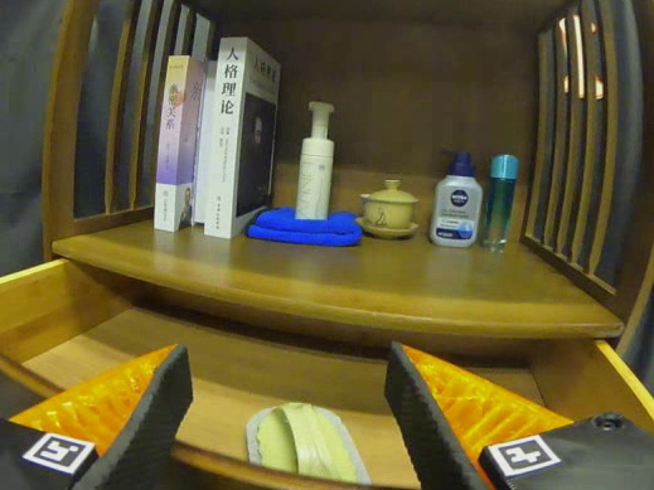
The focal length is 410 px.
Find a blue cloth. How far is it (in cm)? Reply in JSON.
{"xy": [276, 227], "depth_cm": 48.5}
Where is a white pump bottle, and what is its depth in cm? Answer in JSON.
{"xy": [316, 161], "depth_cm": 53.2}
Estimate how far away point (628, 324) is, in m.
0.228
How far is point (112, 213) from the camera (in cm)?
46.9
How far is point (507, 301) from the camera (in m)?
0.309
